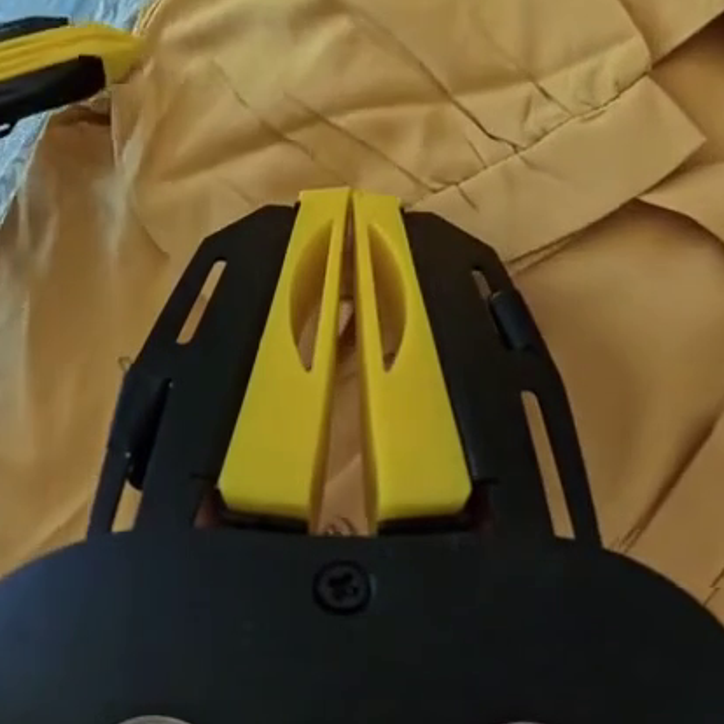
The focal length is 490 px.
Where along the depth axis is point column 420, row 466, counting from the camera? Reply in plain English. -> Approximately 7cm.
What's the distance between point column 710, row 51 and point column 420, row 466? Reply in plain English. -> Around 18cm, point to point.
Which is closer to where the photo was taken from, point column 565, row 271 or point column 201, row 170? Reply in plain English. -> That's point column 565, row 271.
Give me the depth of point column 44, row 518. Reply in plain English. -> Close to 27cm.
Checking: how far is point column 710, row 51 from my camera right now? Reply in plain English. -> Its depth is about 13cm.
How far does point column 201, row 170 sit from point column 584, row 121? Reply in plain English. -> My estimate is 17cm.
Is point column 646, row 605 nearer the camera than point column 584, row 121, or is it the reverse? Reply in plain English. -> Point column 646, row 605 is closest.
Estimate, in the real 3D scene, the distance from point column 565, row 271 to point column 646, row 605. Reply in plain English. -> It comes to 12cm.
